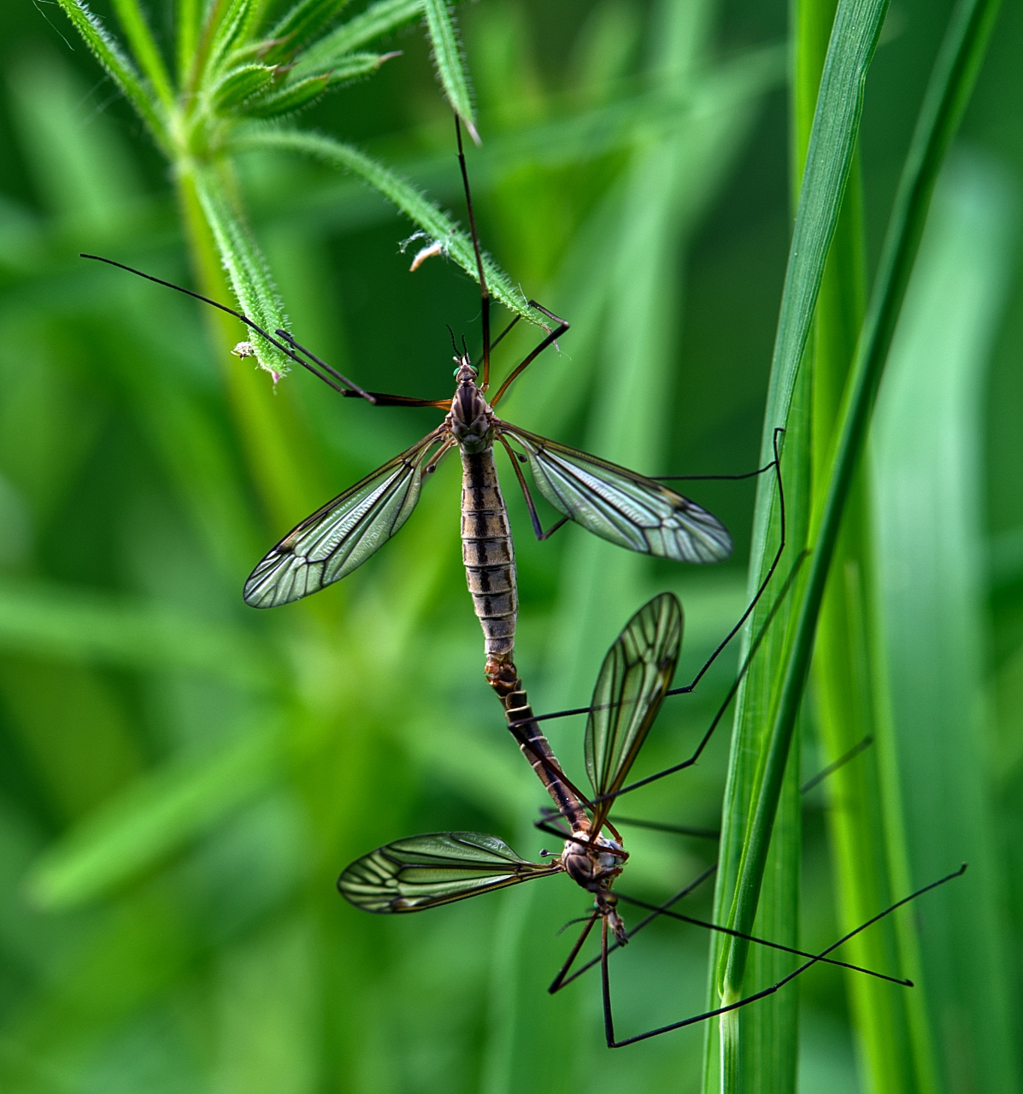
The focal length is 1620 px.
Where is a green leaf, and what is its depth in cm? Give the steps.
Location: (399, 199)
Endpoints: (260, 129), (542, 317)
Size in pixels = √((542 - 260)² + (317 - 129)²) = 339 px
True size ≈ 1.8 cm
Distance = focal length × true size / size in pixels = 1620 × 1.8 / 339 = 8.6 cm
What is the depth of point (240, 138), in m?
0.094
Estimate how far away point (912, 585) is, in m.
0.119
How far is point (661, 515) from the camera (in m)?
0.095
